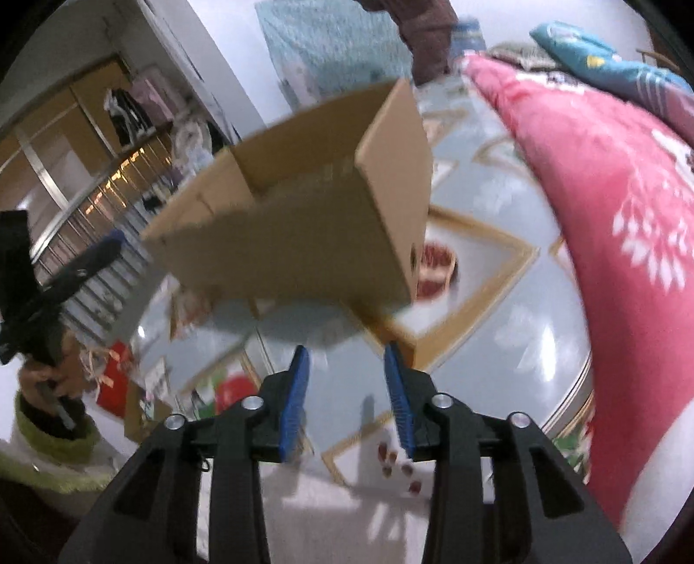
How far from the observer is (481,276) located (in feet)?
0.566

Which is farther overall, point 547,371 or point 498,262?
point 498,262

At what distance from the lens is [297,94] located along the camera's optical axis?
175.7 cm

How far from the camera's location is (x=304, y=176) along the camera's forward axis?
1.237 feet

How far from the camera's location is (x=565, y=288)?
137mm

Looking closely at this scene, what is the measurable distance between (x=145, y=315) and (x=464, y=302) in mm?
481

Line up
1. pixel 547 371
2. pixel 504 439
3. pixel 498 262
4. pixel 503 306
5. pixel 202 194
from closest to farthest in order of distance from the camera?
pixel 504 439 → pixel 547 371 → pixel 503 306 → pixel 498 262 → pixel 202 194

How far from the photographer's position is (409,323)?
17.9 cm

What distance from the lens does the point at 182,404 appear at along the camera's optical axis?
217mm

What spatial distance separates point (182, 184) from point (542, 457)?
6.435 feet

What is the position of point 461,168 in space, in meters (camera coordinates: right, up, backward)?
(0.125, 0.125, -0.255)

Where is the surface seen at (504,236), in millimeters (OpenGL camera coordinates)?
(121, 36, -179)

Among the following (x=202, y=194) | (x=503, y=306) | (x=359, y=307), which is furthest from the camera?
(x=202, y=194)

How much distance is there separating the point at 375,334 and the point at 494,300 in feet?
0.281

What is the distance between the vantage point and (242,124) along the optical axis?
1.684 meters

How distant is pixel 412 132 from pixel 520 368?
7.91 inches

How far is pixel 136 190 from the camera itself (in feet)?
6.240

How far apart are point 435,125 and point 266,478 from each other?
47.7cm

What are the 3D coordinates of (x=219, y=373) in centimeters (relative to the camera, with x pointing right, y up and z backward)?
(-11.9, -8.5, -21.9)

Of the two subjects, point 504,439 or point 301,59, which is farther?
point 301,59

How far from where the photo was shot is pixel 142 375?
10.81 inches

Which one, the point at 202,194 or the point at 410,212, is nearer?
the point at 410,212

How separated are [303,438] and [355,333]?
0.277 feet
